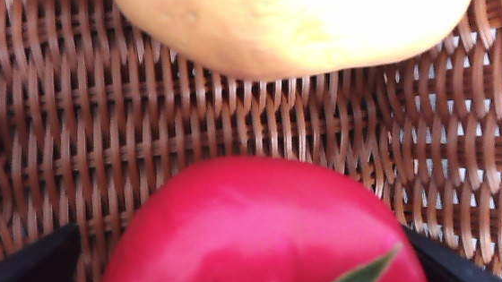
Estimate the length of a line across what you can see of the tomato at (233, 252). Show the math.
Real size ~ 6.3 cm
Edge pixels: (114, 252), (414, 252)
Size in the image = 414 - 114 = 300 px
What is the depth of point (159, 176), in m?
0.141
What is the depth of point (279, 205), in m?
0.081
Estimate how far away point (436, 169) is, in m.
0.131
